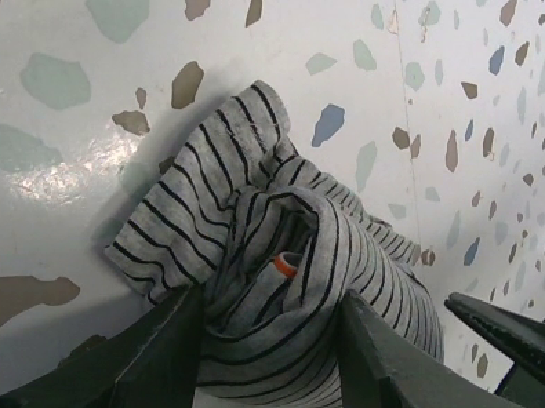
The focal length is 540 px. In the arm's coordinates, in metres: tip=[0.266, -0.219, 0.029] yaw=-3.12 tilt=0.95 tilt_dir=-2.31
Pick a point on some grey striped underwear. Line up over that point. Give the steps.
Grey striped underwear: pixel (243, 221)
Going straight down, the gripper lands at: (267, 299)
Offset right in the image ≈ -0.002 m
Offset up in the image ≈ 0.021 m
Image right, in the arm's axes = (cos(yaw), sin(yaw)) = (cos(-3.12), sin(-3.12)) = (-1.000, -0.022)
Image up, in the arm's axes = (-sin(yaw), cos(yaw)) = (0.022, -1.000)
Move = offset right * image right + offset up * image up = -0.002 * (-1.000, -0.022) + 0.021 * (0.022, -1.000) = (0.002, -0.021) m
Target = tip + move = (0.266, -0.219) + (0.002, -0.021) = (0.268, -0.240) m
Distance to move = sqrt(0.002^2 + (-0.021)^2) = 0.021 m
Lined up before the move (within 0.02 m)? 0.021 >= 0.02, so no
